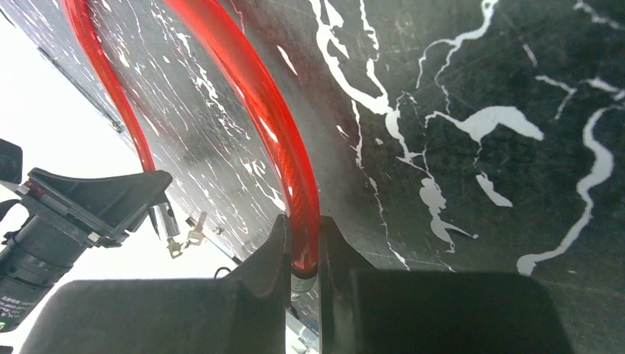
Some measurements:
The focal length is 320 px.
estimated depth of the point at <526, 170> ... 6.9 centimetres
sensor-to-point at <300, 214> distance ... 11.9 centimetres
the point at <381, 138> camera range ... 9.5 centimetres
